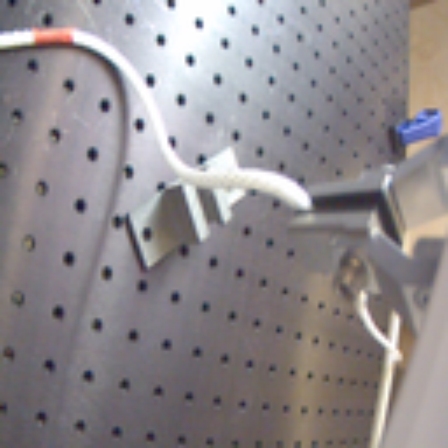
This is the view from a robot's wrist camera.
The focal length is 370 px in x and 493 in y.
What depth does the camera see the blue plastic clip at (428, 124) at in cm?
40 cm
